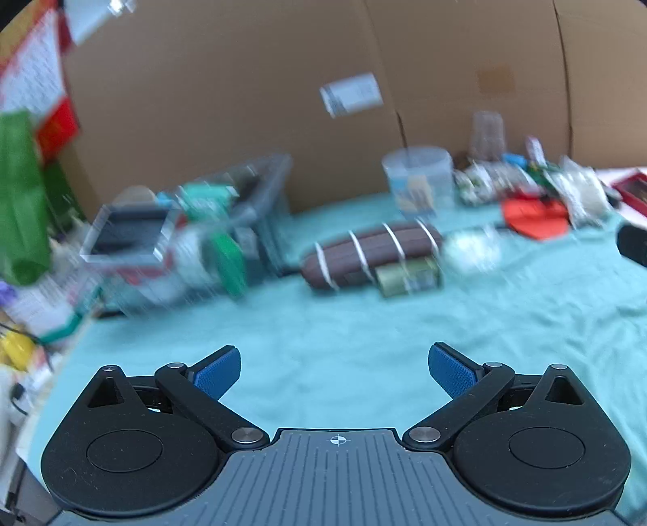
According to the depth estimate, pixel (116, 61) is 29.5 centimeters from the camera.
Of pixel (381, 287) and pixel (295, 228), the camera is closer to pixel (381, 287).
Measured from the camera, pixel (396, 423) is 19.8 centimeters away.
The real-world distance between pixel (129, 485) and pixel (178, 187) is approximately 50.7 centimeters.
